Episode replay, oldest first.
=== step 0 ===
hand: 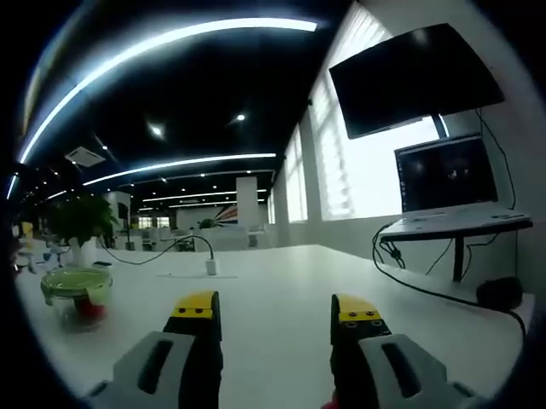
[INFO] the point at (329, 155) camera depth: 193 centimeters
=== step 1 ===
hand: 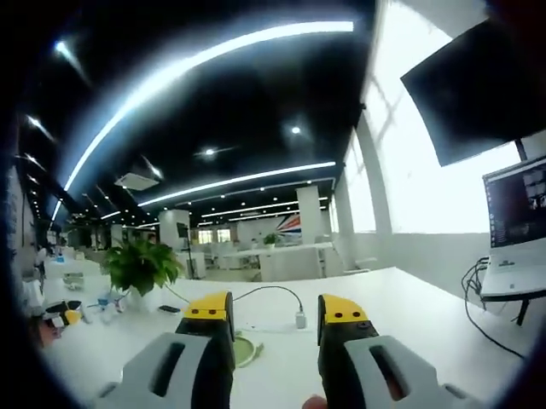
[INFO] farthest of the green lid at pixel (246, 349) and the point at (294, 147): The point at (294, 147)
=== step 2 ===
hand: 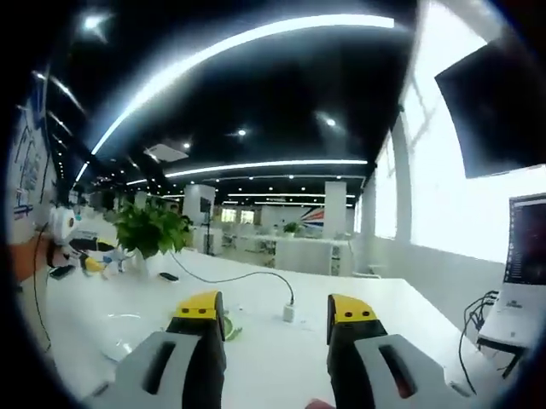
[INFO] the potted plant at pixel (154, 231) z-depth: 57 centimeters
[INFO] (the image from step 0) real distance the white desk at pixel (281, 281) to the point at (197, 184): 564 centimeters
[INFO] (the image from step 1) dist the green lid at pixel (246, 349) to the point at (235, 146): 347 centimeters
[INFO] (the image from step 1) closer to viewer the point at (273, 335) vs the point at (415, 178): The point at (273, 335)
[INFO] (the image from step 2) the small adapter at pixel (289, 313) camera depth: 46 centimeters
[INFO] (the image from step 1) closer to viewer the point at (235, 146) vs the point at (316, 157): The point at (235, 146)
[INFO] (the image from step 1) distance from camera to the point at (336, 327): 7 centimeters
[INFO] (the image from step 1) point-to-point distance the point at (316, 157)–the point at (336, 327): 432 centimeters
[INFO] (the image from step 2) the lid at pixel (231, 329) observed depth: 37 centimeters
